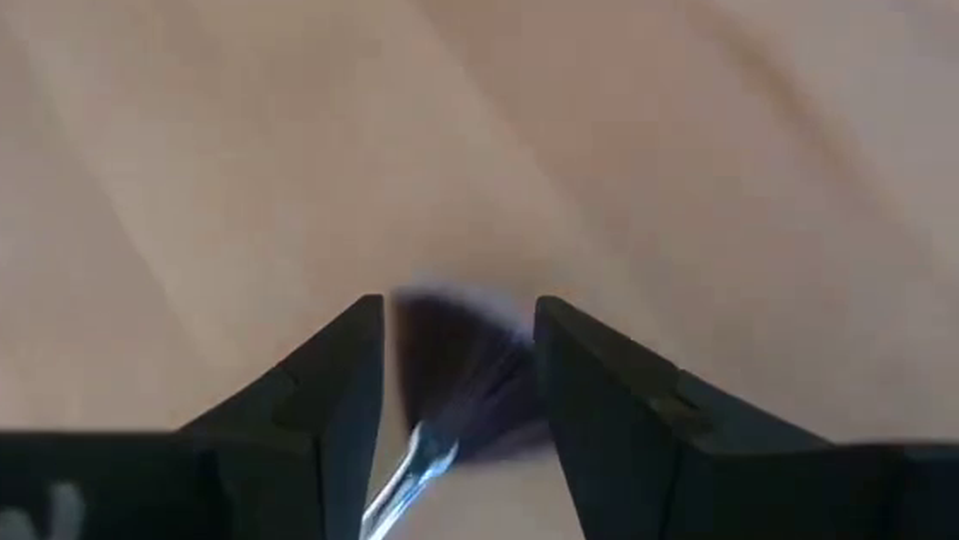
### I'd like to know the vertical offset, gripper frame, from my fingers' line to the makeup brush at pixel column 474, row 414.
1.4 cm down

